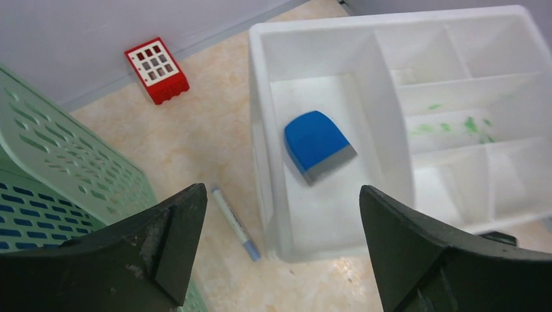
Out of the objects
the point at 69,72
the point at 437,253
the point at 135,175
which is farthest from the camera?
the point at 69,72

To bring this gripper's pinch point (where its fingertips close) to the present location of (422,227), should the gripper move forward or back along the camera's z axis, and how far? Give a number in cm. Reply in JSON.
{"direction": "back", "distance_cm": 6.1}

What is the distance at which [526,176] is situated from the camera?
233 millimetres

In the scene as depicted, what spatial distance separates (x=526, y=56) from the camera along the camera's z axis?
22.9cm

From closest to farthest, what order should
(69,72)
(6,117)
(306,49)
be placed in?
(6,117) → (306,49) → (69,72)

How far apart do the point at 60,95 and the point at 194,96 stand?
0.217 m

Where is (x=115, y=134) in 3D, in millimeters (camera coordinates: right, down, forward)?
(-263, -35, 444)

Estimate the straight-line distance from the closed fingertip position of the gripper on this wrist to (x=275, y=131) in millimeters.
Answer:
54

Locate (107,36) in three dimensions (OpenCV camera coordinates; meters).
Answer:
(-0.265, -0.183, 0.425)

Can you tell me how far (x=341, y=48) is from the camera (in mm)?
227

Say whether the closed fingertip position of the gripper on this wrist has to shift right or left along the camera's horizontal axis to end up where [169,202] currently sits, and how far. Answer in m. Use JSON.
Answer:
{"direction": "left", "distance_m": 0.044}

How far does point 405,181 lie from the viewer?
20.2 centimetres

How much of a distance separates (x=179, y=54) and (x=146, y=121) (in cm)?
14.1

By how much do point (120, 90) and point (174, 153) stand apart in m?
0.150

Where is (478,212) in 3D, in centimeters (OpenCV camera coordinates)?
(15.7, 4.5, 22.1)

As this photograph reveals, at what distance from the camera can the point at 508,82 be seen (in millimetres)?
225

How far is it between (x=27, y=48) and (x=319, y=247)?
458 mm

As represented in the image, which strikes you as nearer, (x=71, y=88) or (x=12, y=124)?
(x=12, y=124)

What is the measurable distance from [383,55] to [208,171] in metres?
0.310

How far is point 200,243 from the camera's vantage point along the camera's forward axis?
15.76 inches

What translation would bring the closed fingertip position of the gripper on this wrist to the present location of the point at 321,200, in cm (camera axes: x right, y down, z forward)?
(3.2, 1.6, 7.2)

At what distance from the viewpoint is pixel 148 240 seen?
0.086 m

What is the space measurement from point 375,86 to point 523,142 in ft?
0.437

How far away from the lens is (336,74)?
0.252 m

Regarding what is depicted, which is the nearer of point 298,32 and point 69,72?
point 298,32

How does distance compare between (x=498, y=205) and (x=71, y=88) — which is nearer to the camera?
(x=498, y=205)

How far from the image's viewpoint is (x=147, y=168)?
1.412 ft
